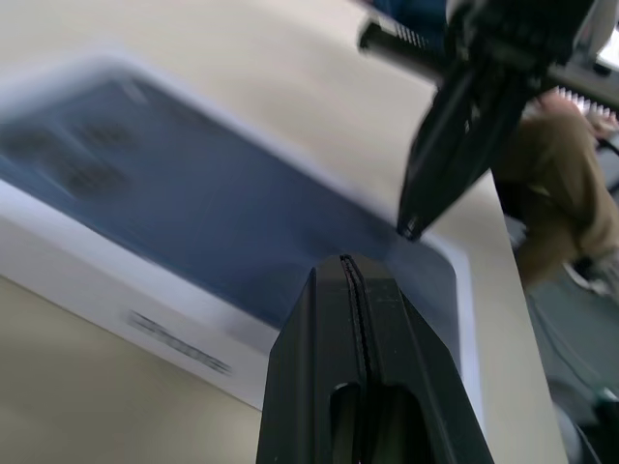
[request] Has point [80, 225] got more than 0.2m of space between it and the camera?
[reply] No
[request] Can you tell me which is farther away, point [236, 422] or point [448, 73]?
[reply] Point [448, 73]
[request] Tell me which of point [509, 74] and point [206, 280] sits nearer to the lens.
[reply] Point [206, 280]
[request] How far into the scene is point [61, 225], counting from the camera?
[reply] 0.100m
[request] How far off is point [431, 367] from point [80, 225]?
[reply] 0.094m
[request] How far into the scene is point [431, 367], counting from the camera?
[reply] 0.061m
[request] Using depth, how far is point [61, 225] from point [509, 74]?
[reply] 0.147m
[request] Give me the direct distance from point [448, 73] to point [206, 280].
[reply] 0.110m
